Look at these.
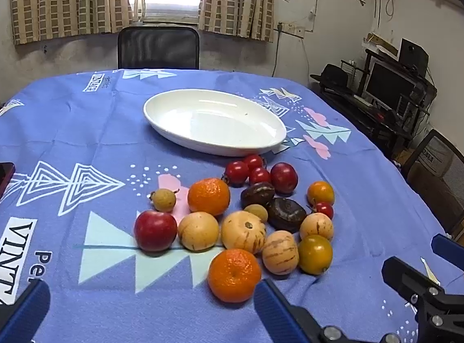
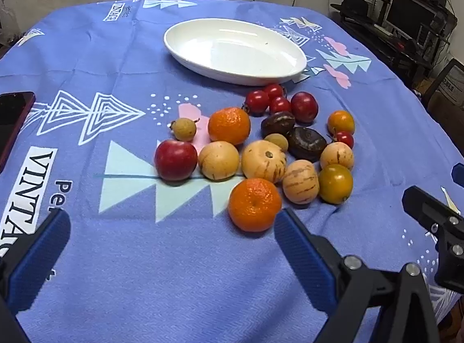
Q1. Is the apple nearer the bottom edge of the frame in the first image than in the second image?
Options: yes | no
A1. yes

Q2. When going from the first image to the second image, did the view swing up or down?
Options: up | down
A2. down

